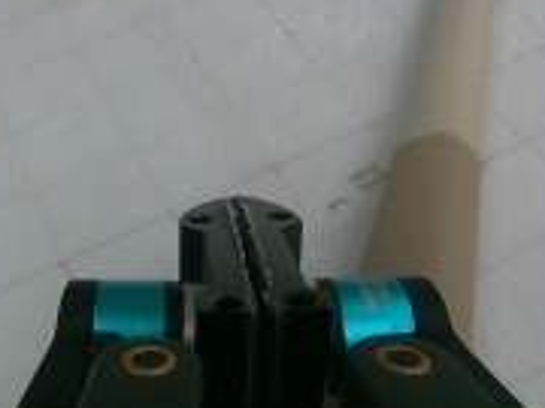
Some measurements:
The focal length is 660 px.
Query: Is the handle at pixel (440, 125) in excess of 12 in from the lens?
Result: no
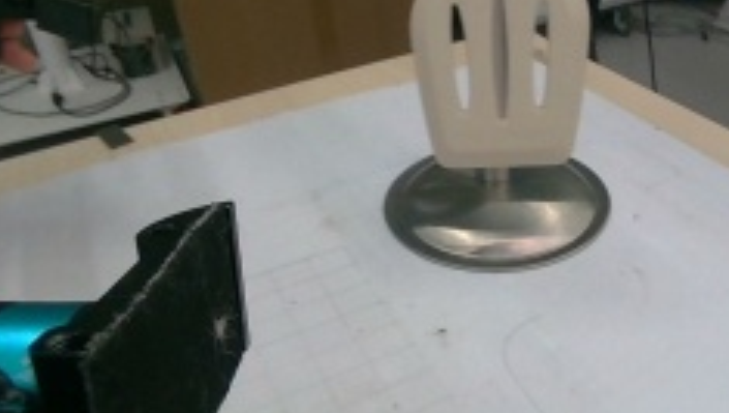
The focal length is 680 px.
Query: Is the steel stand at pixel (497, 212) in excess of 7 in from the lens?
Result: yes
